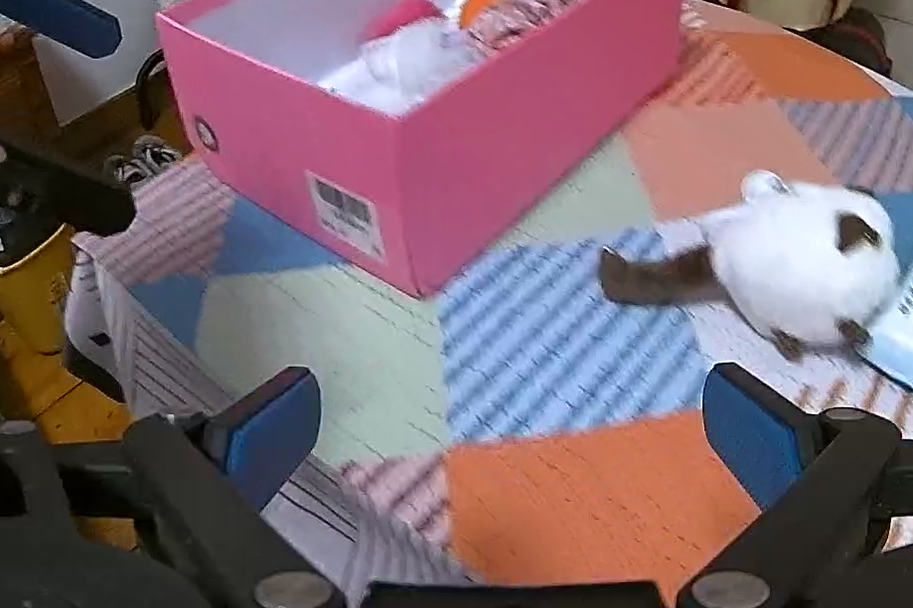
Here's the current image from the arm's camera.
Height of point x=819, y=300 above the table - 4.5 centimetres
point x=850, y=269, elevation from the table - 5.9 centimetres
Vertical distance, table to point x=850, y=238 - 6.6 centimetres
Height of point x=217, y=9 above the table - 9.5 centimetres
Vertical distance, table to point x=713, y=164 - 0.0 centimetres
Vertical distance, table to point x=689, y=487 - 0.0 centimetres
